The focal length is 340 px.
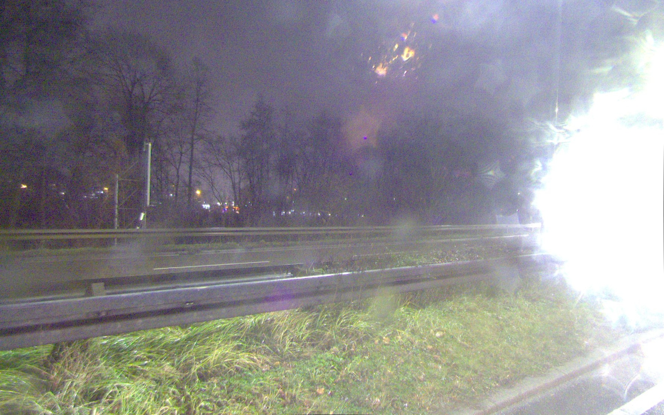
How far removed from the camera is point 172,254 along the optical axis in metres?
11.8

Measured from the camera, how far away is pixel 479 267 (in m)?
4.95

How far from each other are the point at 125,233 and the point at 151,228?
2.59ft

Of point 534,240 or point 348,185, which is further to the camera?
point 348,185

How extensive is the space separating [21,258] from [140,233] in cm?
311

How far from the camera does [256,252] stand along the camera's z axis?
11614mm

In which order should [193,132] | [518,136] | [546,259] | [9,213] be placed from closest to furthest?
[546,259], [9,213], [518,136], [193,132]

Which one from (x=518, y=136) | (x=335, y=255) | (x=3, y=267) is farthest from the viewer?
(x=518, y=136)

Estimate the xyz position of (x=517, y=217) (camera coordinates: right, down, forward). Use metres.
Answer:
(16.64, 0.67, 30.94)

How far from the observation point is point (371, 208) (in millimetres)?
22588

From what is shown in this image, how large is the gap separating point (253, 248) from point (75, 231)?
5.70 m

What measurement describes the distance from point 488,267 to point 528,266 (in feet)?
3.66

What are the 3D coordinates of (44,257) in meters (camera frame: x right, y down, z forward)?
(-8.62, 1.36, 10.11)

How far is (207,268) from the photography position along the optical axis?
8183mm

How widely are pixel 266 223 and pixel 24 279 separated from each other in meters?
11.6

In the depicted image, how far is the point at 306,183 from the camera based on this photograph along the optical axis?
23808 mm

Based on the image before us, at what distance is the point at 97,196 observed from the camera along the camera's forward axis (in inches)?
556

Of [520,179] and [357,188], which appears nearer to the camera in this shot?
[357,188]

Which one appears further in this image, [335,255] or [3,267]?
[3,267]

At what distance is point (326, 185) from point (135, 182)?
436 inches

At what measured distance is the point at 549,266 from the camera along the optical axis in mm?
6055

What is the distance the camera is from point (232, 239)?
543 inches

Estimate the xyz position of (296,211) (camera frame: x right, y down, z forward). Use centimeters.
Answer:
(-228, 6, 2031)
